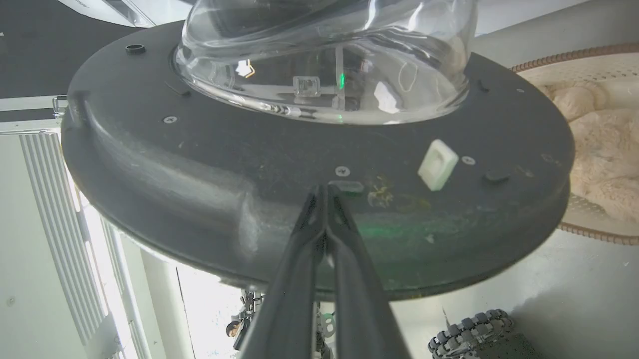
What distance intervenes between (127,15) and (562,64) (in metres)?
0.695

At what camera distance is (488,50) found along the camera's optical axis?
1.913ft

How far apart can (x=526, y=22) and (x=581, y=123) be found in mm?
282

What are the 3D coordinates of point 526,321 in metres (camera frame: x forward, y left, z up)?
(0.534, -0.470, -0.328)

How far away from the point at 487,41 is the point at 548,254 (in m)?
0.505

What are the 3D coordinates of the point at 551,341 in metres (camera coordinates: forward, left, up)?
(0.490, -0.491, -0.351)

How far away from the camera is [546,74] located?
386 millimetres

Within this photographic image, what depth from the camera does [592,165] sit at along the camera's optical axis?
0.333 meters

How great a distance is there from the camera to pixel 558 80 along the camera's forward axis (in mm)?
394

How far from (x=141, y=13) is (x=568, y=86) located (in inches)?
28.62

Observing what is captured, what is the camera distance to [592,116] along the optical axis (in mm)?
343

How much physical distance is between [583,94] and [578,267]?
323 millimetres

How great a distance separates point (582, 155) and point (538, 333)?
421 mm

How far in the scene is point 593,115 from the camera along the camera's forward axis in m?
0.343

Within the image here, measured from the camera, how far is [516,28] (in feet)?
1.670

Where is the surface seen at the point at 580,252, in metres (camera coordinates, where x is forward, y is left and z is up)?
(0.442, -0.494, -0.143)

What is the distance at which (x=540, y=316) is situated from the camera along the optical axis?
1.670 feet

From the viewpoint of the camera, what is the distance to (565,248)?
466 millimetres
